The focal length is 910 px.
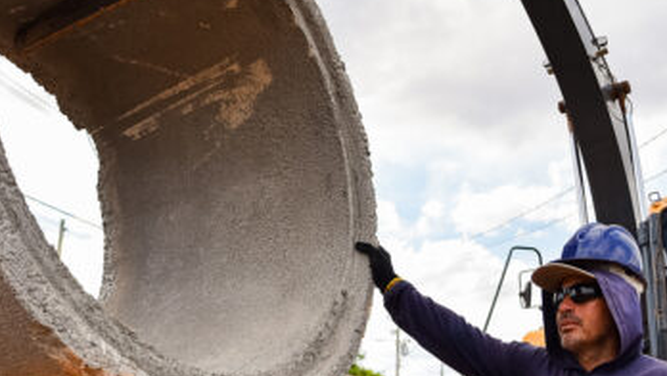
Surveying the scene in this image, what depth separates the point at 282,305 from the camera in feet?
9.28

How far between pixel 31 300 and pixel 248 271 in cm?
137

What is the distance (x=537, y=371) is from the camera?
8.66 ft

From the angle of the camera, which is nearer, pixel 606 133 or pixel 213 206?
pixel 213 206

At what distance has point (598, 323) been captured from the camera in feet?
8.21

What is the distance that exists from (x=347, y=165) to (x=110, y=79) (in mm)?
996

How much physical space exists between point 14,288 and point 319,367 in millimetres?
1017

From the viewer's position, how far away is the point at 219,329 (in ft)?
9.48

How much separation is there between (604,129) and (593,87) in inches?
14.0

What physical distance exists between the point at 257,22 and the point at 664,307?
5.24 metres

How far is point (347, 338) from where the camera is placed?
8.54 ft

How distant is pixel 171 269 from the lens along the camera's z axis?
322cm

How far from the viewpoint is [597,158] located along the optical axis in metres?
7.39

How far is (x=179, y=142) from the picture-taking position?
10.8 feet

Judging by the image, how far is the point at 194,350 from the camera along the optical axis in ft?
9.24

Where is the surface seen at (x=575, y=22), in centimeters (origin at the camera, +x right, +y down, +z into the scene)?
(184, -126, 710)

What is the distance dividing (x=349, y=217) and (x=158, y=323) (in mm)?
760

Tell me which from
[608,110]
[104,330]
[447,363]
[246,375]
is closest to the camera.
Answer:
[104,330]

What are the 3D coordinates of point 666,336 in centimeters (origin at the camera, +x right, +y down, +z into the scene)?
(257, 116, 712)

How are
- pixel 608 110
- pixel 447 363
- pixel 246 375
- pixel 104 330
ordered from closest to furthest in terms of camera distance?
pixel 104 330 < pixel 246 375 < pixel 447 363 < pixel 608 110

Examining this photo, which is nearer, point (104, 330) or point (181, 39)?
point (104, 330)

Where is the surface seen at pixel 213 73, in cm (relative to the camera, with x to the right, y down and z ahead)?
(-42, -39, 316)

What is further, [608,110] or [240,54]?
[608,110]
